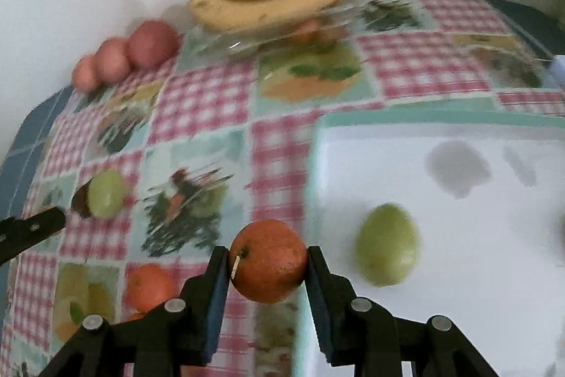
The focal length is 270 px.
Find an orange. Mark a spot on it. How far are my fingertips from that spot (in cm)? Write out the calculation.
Where the fingertips would meet: at (266, 259), depth: about 12.9 cm
Orange: at (267, 262), depth: about 10.4 cm
Ahead = object depth - fingertip depth = 10.4 - 12.9 = -2.5 cm
Right of the fingertips: about 0.0 cm
Down from the fingertips: about -0.6 cm
Straight-line distance = sqrt(ahead^2 + right^2 + down^2) = sqrt((-2.5)^2 + 0.0^2 + (-0.6)^2) = 2.6 cm
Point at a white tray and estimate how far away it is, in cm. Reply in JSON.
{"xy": [443, 118], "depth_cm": 17.7}
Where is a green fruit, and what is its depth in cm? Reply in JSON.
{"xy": [388, 249], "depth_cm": 13.8}
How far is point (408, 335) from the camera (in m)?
0.063
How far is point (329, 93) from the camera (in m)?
0.242
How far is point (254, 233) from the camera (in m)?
0.113
